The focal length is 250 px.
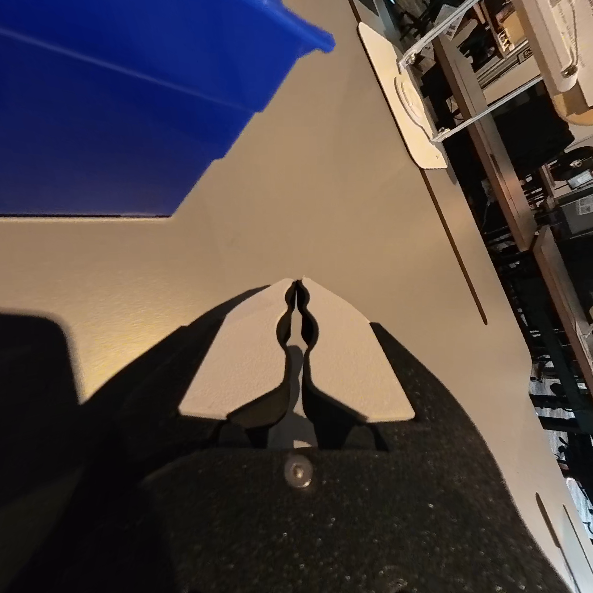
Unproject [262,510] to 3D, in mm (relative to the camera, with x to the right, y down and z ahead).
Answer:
(-6, 37, 43)

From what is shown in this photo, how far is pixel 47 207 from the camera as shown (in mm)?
92

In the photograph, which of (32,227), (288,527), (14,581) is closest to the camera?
(288,527)

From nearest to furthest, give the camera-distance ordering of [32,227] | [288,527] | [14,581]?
[288,527] → [14,581] → [32,227]

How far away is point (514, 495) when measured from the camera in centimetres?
34.4

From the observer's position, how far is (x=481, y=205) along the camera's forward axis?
1.37m

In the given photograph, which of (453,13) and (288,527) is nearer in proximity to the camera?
(288,527)

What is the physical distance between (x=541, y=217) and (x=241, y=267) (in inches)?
97.61

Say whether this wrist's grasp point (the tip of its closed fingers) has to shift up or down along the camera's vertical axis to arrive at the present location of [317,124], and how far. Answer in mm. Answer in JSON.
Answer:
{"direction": "up", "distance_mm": 152}

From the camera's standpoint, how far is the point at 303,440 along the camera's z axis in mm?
145

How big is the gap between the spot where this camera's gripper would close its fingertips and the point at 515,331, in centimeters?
53.1

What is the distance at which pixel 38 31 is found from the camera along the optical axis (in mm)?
43

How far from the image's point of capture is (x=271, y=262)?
0.16 metres

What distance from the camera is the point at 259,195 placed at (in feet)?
0.56

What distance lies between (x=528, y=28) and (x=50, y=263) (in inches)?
22.25

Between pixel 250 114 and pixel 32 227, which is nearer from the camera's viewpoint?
pixel 250 114

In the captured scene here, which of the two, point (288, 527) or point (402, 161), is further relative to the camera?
point (402, 161)

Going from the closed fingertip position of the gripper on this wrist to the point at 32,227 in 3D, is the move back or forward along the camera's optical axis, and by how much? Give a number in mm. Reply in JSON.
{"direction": "back", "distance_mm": 47}

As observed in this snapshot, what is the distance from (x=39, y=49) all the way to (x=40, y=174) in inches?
1.73

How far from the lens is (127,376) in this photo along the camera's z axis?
10.3 cm

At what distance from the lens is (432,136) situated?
426 millimetres

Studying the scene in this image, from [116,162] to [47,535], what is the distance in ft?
0.40

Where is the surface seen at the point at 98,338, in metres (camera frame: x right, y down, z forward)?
(-0.080, 0.017, 0.100)

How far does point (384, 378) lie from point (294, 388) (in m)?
0.09

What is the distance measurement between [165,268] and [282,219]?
0.09 metres

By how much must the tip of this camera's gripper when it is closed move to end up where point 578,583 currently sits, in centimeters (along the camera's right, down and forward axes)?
(48.6, 50.7, 28.6)

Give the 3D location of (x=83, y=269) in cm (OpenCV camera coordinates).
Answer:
(-8.8, -1.1, 10.3)
